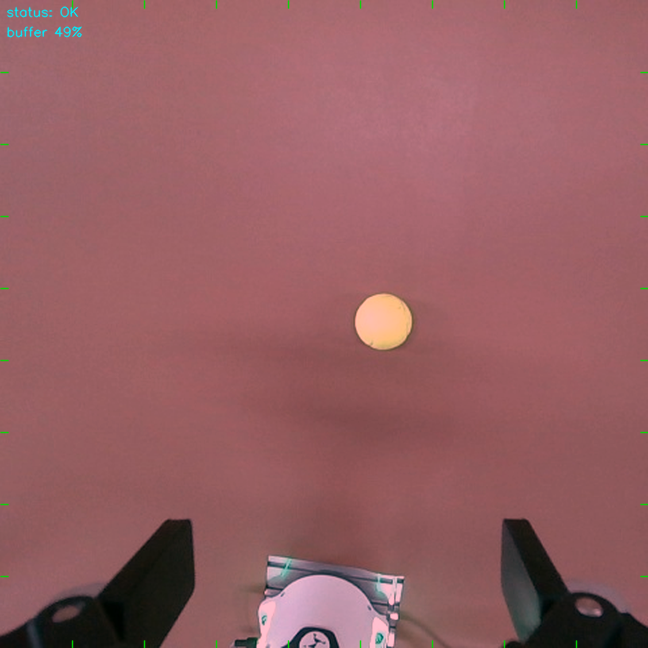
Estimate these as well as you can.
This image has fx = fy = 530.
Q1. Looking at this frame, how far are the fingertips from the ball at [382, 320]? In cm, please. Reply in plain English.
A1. My estimate: 44.1 cm.

